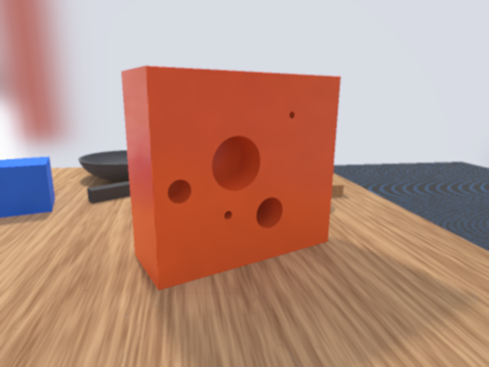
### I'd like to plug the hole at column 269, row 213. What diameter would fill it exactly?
2.4 centimetres

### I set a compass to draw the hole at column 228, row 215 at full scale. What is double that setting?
0.6 centimetres

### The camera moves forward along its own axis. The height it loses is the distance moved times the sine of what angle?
15 degrees

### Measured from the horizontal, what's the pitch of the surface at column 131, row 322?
0 degrees

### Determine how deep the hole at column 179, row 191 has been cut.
1.6 centimetres

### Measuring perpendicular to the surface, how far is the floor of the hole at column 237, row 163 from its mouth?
2.6 centimetres

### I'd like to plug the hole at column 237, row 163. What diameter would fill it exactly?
3.8 centimetres

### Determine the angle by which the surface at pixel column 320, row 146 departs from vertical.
0 degrees

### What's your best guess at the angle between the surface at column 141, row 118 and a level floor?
90 degrees

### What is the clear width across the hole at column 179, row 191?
1.6 centimetres

